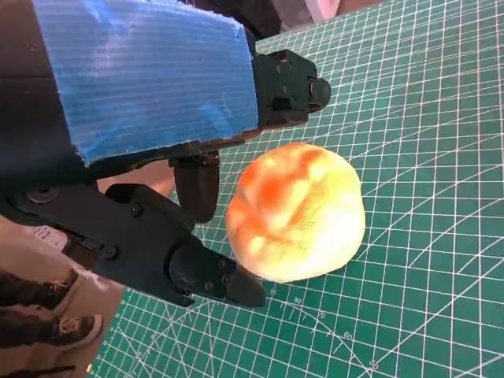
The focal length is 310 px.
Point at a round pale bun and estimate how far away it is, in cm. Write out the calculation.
Location: (296, 220)
Endpoints: (226, 223), (362, 201)
Span in the image = √((362 − 226)² + (223 − 201)²) = 138 px
Real span ≈ 7.1 cm
Distance from the camera = focal length × real span / span in the image = 310 × 7.1 / 138 = 15.9 cm
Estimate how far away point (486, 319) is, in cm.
12.6
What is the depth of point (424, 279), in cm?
14.4
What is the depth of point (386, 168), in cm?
18.3
